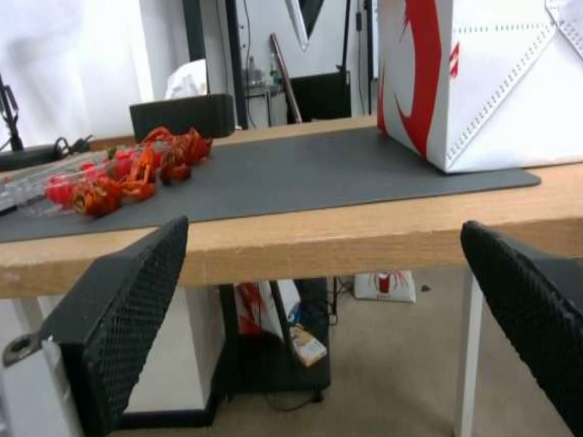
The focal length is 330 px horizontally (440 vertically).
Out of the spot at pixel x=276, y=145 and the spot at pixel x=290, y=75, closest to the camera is the spot at pixel x=276, y=145.
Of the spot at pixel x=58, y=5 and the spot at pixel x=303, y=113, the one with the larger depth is the spot at pixel x=303, y=113.
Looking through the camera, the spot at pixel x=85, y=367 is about 6.7 cm away.
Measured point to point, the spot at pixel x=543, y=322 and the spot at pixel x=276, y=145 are 53.1 cm apart.
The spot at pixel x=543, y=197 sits 24.2 cm from the camera.
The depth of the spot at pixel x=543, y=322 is 8.0 cm.
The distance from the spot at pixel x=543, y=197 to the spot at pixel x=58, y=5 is 107.1 cm.
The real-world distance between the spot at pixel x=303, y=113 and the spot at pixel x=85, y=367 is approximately 293.8 cm.
